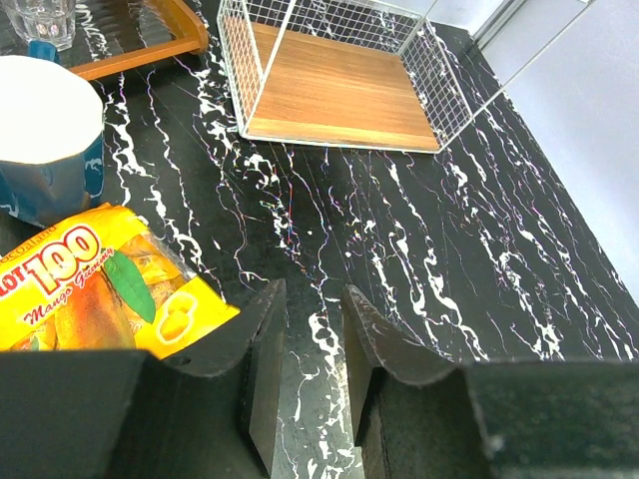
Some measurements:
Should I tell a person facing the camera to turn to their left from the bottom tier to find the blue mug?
no
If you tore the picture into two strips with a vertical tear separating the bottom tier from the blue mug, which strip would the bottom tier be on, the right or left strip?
right
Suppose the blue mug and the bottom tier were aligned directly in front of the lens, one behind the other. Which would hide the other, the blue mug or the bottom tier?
the blue mug
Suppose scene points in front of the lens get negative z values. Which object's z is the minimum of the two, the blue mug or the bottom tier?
the bottom tier
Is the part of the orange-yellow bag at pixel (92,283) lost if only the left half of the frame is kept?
no
